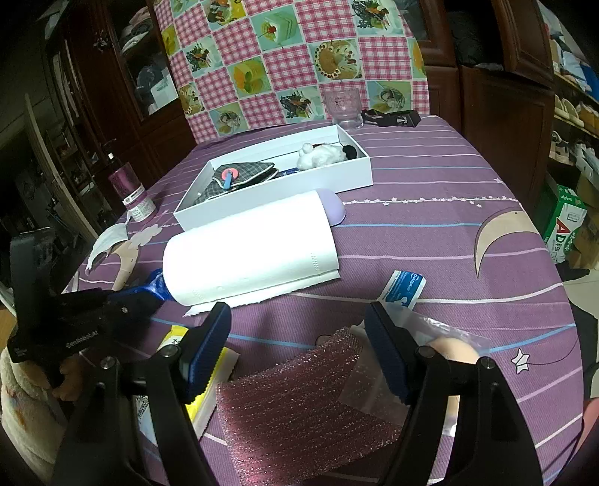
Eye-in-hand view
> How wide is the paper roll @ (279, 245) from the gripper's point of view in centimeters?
7.2 cm, roughly.
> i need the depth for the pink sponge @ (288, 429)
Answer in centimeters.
9.4 cm, roughly.
